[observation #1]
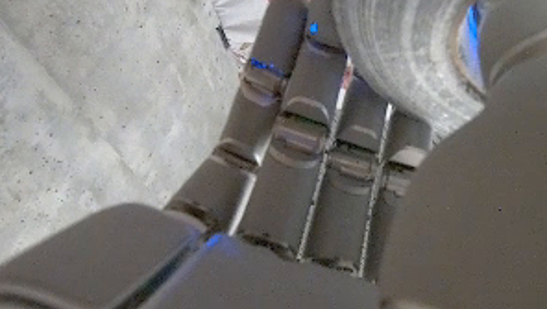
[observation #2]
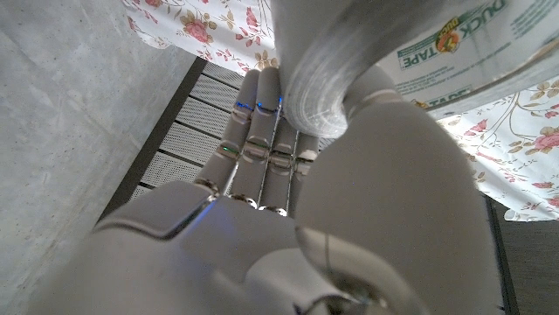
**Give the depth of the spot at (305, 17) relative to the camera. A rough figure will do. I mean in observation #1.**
129mm

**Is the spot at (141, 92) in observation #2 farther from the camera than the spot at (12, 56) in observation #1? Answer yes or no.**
Yes

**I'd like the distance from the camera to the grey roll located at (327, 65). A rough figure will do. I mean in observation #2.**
70mm

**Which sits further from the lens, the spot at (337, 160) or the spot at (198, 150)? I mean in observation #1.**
The spot at (198, 150)

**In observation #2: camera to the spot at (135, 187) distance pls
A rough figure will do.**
1051mm

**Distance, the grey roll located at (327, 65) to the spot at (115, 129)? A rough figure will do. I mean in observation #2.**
1129mm

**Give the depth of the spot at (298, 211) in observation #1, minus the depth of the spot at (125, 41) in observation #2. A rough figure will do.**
-658mm

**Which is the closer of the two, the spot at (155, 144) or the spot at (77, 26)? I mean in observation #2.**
The spot at (77, 26)

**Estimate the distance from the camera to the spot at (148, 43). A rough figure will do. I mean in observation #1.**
803mm

